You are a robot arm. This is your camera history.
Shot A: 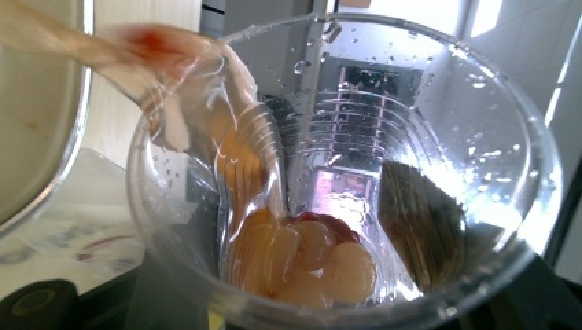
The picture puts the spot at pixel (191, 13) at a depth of 0.418 m.
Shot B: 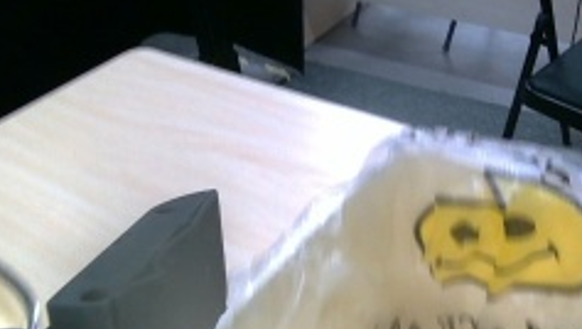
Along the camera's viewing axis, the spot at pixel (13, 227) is 0.481 m out.
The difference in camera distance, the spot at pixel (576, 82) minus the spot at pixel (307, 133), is 0.455 m.
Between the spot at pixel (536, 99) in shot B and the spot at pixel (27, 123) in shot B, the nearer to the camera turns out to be the spot at pixel (27, 123) in shot B.
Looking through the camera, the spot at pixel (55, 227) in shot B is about 0.475 m away.
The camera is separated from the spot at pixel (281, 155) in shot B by 0.520 m.
